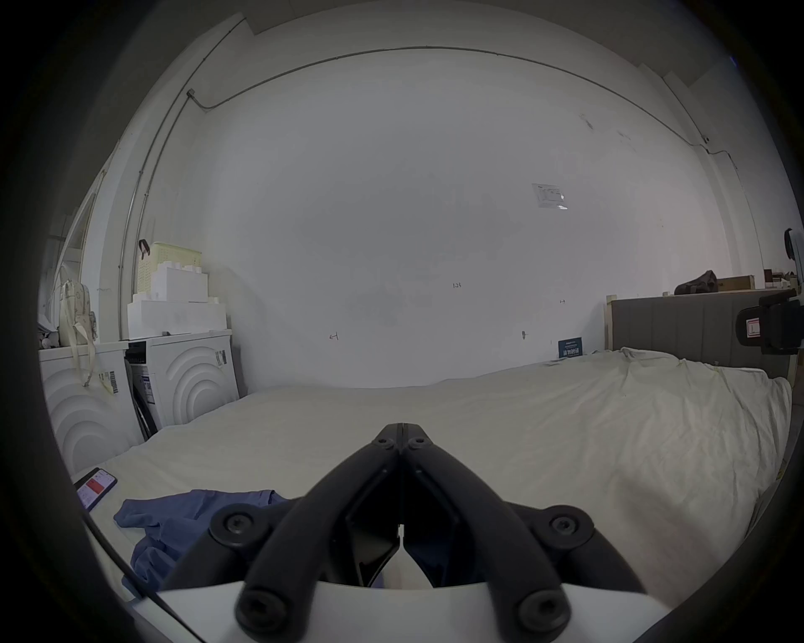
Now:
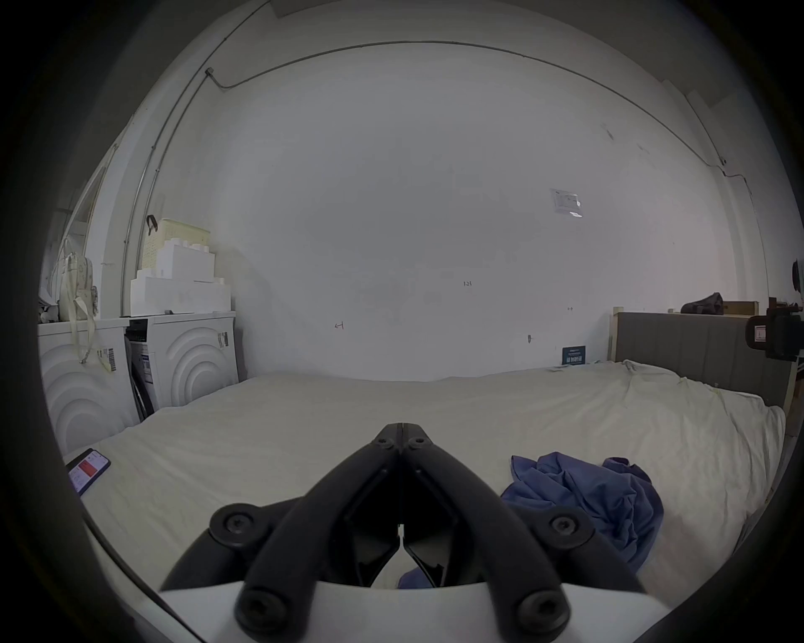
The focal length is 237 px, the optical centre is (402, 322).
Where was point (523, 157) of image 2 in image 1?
[504, 155]
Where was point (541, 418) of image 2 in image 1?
[538, 413]
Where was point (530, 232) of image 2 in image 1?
[516, 229]
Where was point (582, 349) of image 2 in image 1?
[578, 341]
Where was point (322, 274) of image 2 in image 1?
[313, 287]
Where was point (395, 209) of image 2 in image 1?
[380, 217]
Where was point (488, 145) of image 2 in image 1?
[468, 146]
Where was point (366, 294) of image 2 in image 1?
[358, 304]
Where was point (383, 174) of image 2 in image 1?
[366, 183]
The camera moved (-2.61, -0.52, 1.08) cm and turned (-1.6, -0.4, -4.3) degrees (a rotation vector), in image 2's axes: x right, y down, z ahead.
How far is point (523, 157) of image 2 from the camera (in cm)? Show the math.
Match in image 1: (504, 155)
Lens distortion: too large to triangulate
Depth by eye ≈ 106.7 cm
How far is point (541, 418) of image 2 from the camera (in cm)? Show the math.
Match in image 1: (538, 413)
Lens distortion: too large to triangulate
Depth by eye ≈ 57.7 cm
